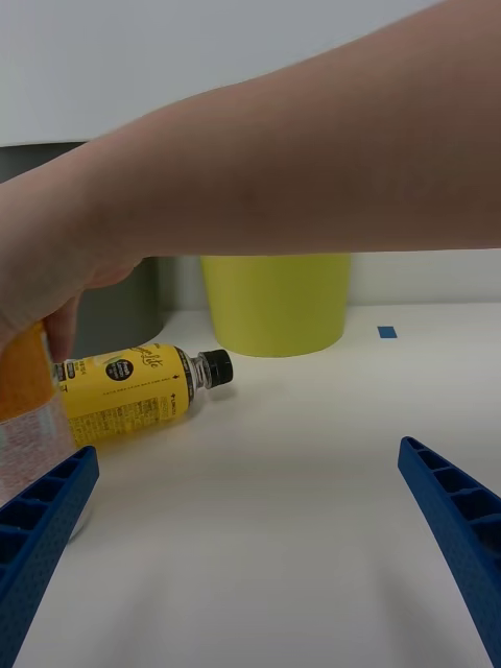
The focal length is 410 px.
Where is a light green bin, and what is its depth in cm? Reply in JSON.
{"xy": [287, 305], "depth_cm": 42.7}
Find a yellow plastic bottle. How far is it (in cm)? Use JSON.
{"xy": [94, 400], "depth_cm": 29.3}
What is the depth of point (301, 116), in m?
0.127
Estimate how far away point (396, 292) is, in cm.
58.8
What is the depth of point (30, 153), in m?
0.384
